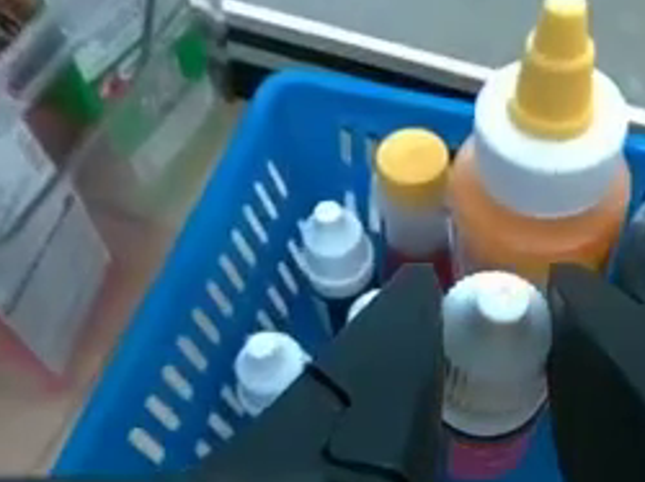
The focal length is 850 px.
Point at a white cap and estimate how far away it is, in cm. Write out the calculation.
Position in the image: (269, 362)
Edges: (238, 392), (293, 338)
Size in the image = sqrt((293 - 238)**2 + (392 - 338)**2) = 77 px
Physical size ~ 1.6 cm
Depth = focal length * physical size / size in the image = 850 * 1.6 / 77 = 17.7 cm
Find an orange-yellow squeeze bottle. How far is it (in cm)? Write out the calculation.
Position in the image: (540, 171)
Edges: (468, 139), (623, 139)
Size in the image = 623 - 468 = 155 px
Physical size ~ 2.6 cm
Depth = focal length * physical size / size in the image = 850 * 2.6 / 155 = 14.3 cm
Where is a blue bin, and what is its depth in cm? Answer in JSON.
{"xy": [161, 413], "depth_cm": 17.9}
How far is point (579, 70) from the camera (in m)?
0.133
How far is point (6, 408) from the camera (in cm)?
22.1
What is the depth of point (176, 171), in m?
0.248
